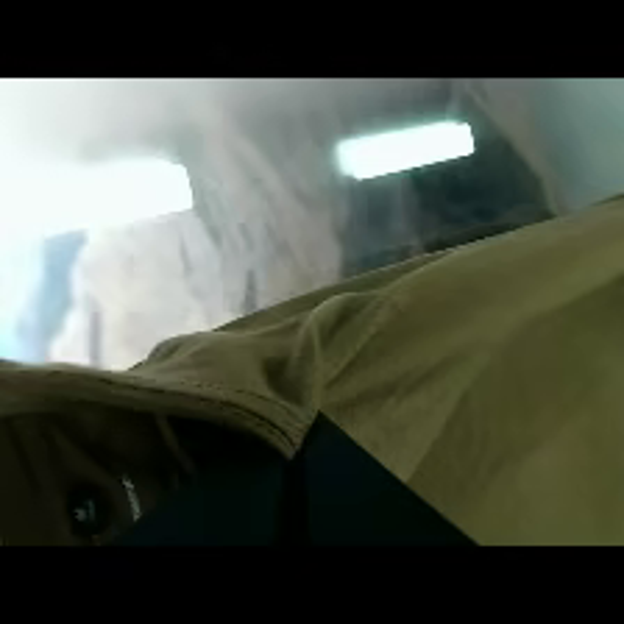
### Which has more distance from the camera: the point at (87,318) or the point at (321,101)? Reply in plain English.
Between the point at (321,101) and the point at (87,318), the greater distance from the camera belongs to the point at (321,101).

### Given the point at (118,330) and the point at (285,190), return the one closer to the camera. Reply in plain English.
Of the point at (285,190) and the point at (118,330), the one nearer the lens is the point at (118,330).

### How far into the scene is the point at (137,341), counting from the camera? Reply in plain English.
The camera sees the point at (137,341) at a depth of 30.0 cm.

